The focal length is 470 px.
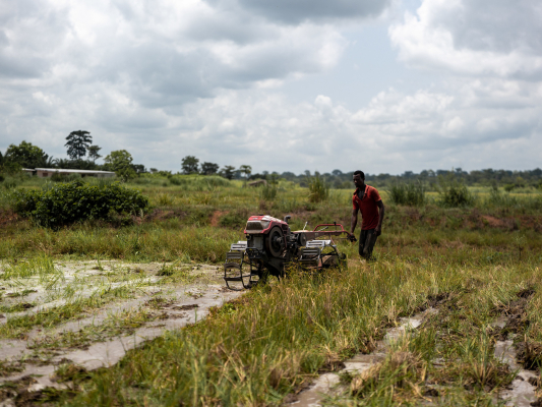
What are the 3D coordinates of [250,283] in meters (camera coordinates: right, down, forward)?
(-0.29, 1.15, 6.77)

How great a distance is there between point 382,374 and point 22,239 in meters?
9.93

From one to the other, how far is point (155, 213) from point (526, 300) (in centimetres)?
1242

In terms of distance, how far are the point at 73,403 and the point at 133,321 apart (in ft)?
6.74

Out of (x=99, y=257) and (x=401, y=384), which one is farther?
(x=99, y=257)

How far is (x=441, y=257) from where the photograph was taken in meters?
10.1

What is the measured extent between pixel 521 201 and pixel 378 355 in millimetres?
16781

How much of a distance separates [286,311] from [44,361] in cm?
228

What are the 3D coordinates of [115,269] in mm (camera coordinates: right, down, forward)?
(-2769, 1169, 8387)

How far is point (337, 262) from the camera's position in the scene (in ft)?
24.1

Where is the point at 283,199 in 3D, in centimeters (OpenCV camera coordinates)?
(49, -14, 1870)

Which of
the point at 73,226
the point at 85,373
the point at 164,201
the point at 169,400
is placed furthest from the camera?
the point at 164,201

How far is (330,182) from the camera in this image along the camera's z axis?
837 inches

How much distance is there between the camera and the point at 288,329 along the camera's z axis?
452cm

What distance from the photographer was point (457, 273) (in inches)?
299

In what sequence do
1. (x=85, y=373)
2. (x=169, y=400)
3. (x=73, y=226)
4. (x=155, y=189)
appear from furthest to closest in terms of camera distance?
(x=155, y=189) → (x=73, y=226) → (x=85, y=373) → (x=169, y=400)

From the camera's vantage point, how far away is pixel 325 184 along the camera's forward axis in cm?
2022

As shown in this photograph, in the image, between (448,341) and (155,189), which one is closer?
(448,341)

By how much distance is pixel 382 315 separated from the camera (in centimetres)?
517

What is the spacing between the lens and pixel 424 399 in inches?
133

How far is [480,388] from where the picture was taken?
3.55m

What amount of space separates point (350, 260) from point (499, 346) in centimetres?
529

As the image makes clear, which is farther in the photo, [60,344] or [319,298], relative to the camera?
[319,298]
